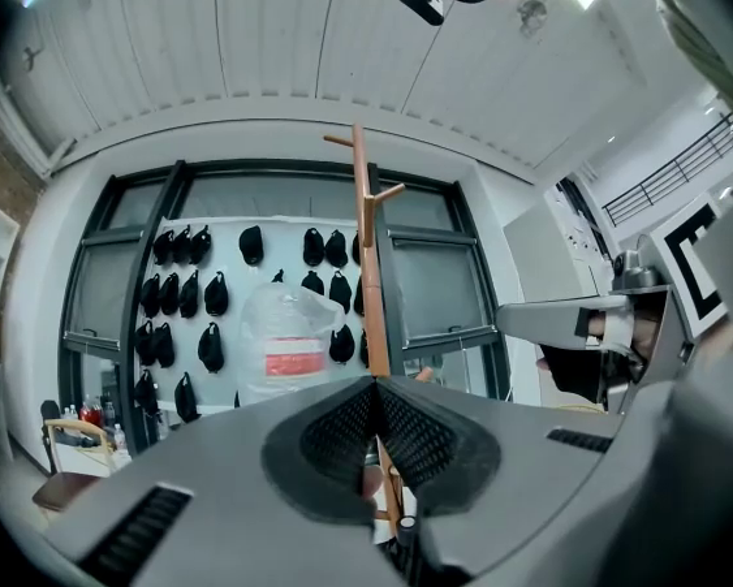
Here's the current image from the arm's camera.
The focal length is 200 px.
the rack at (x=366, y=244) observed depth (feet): 1.1
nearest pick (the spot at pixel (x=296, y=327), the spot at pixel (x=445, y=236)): spot at pixel (x=296, y=327)
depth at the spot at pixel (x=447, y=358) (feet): 4.3
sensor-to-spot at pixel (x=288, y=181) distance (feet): 4.6
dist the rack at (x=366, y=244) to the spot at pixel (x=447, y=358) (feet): 4.2
